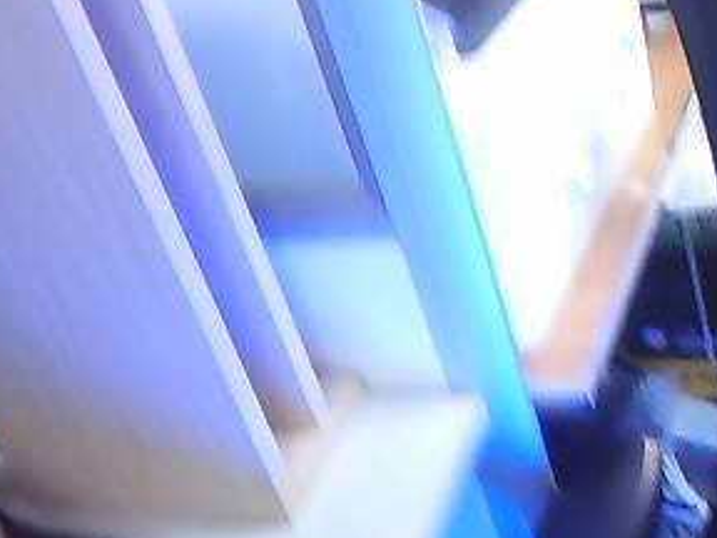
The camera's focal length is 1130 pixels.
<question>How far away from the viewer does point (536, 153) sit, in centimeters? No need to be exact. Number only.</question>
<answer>86</answer>
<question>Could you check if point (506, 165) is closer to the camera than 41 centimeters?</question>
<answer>no</answer>
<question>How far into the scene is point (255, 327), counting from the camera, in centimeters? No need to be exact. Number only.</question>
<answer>72</answer>
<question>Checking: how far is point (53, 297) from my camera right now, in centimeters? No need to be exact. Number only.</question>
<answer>68</answer>
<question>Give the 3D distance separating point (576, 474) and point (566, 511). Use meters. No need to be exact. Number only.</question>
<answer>0.04</answer>
